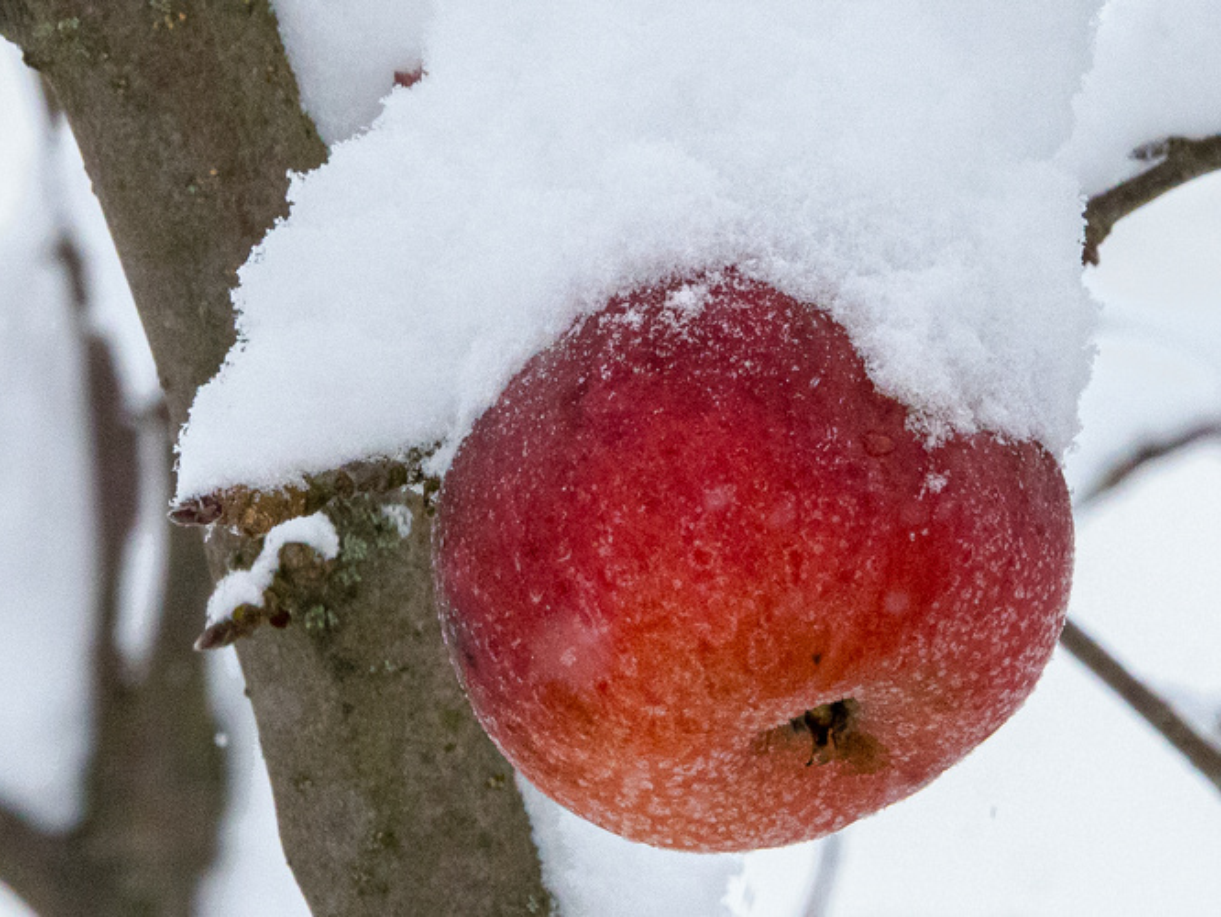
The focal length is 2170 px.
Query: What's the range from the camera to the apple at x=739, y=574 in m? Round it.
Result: 0.26
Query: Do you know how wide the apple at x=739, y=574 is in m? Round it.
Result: 0.08
